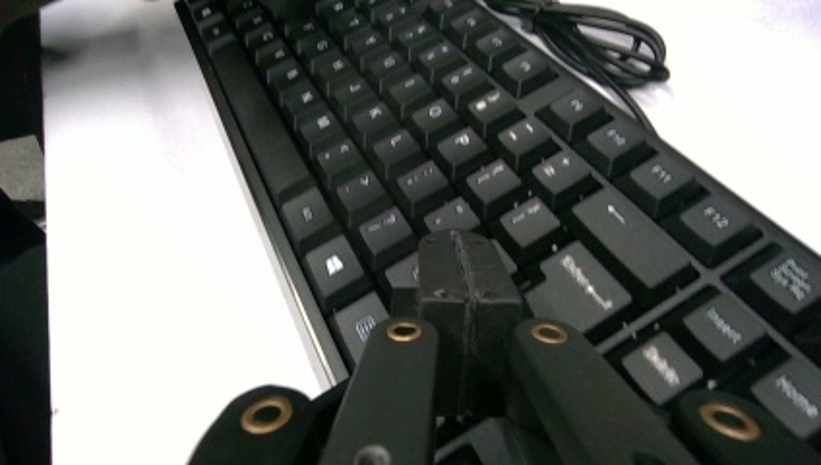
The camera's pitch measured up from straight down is 33 deg.
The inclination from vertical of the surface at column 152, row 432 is 90 deg.
